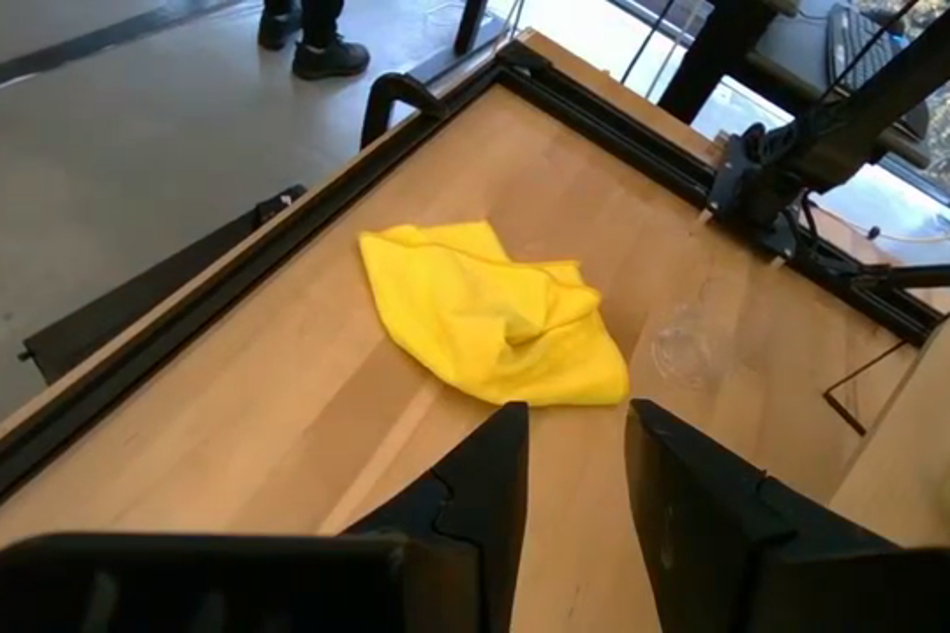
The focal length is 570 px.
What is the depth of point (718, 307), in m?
0.624
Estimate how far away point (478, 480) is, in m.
0.071
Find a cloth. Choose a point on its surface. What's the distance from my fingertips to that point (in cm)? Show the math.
Where the fingertips would meet: at (574, 422), depth ~ 11.0 cm
Cloth: at (494, 320), depth ~ 42.7 cm
Forward = object depth - fingertip depth = 42.7 - 11.0 = 31.7 cm
Right of the fingertips ~ -3.0 cm
Down from the fingertips ~ -2.1 cm
Straight-line distance = sqrt(forward**2 + right**2 + down**2) = sqrt(31.7**2 + (-3.0)**2 + (-2.1)**2) = 31.9 cm
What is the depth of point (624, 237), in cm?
63.5
